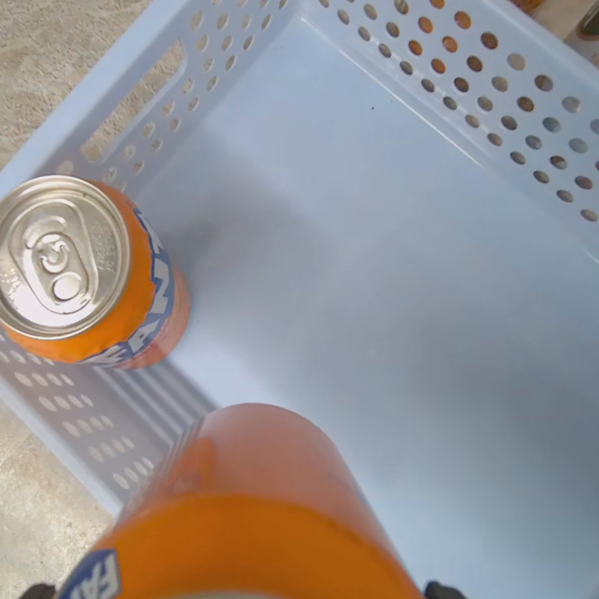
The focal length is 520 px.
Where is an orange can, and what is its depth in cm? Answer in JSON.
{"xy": [84, 287], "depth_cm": 17.9}
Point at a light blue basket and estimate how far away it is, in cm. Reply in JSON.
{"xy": [570, 345], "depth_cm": 27.5}
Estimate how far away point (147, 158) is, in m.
0.28
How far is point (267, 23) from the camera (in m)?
0.29
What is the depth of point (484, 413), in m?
0.27
